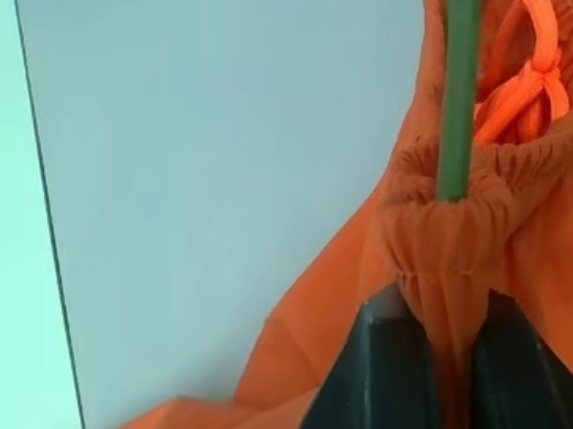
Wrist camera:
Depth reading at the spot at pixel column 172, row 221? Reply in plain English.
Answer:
The spot at pixel column 172, row 221 sits about 31.1 centimetres away.
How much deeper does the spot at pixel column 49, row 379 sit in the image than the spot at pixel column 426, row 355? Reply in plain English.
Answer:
About 24.6 centimetres.
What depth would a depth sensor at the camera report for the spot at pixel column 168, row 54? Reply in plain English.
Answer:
The depth is 34.2 centimetres.
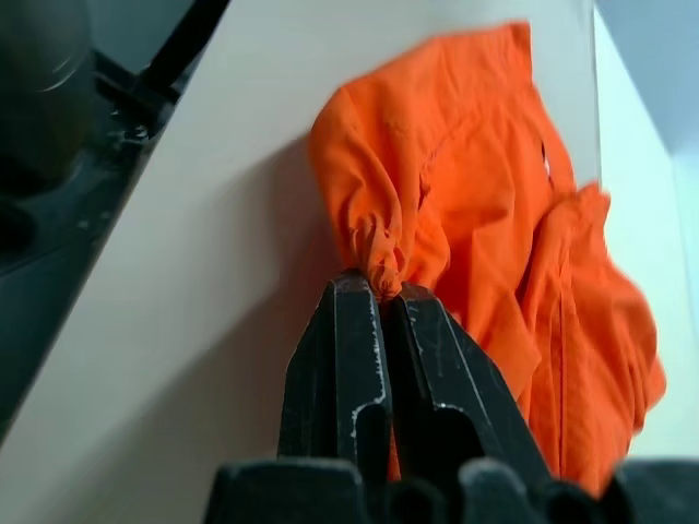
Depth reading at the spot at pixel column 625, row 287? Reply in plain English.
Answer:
The spot at pixel column 625, row 287 sits about 25.5 centimetres away.
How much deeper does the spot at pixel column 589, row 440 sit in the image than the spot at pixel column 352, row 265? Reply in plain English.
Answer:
About 7.9 centimetres.
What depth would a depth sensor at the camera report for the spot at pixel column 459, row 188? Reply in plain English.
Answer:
The depth is 15.8 centimetres.
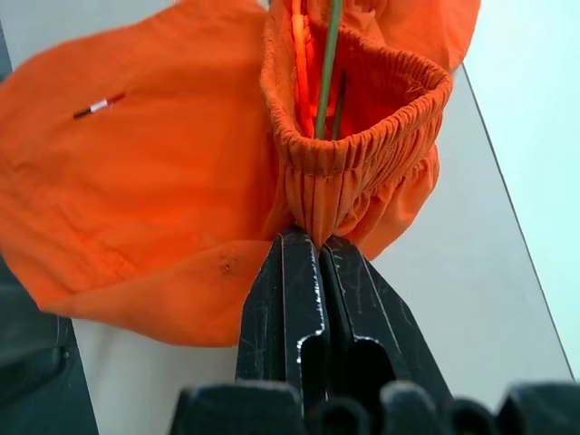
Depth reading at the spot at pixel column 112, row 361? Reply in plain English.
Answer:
The spot at pixel column 112, row 361 sits about 23.5 centimetres away.
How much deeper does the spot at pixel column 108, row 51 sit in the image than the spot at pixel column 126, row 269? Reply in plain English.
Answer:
About 3.8 centimetres.
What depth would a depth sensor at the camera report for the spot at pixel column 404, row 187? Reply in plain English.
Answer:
The depth is 11.3 centimetres.
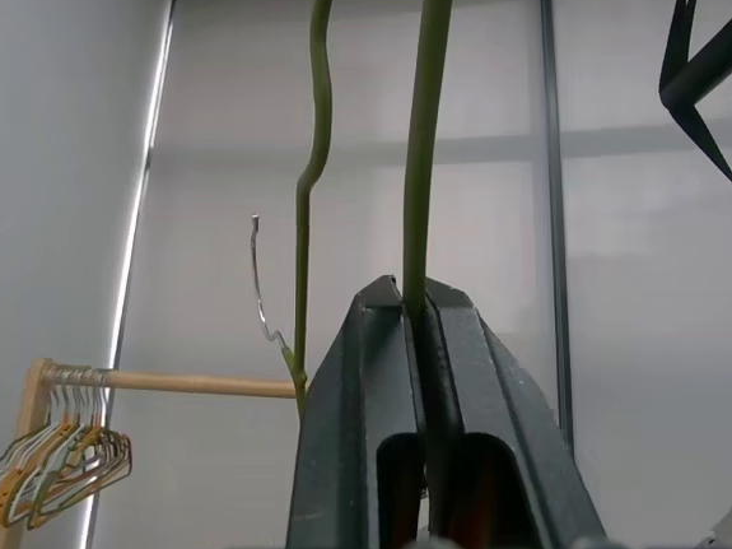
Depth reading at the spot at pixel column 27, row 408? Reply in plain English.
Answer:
The spot at pixel column 27, row 408 sits about 75.2 centimetres away.
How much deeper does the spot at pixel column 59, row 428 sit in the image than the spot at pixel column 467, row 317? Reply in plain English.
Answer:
About 66.5 centimetres.
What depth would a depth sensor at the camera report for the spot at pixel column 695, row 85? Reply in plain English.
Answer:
The depth is 26.4 centimetres.
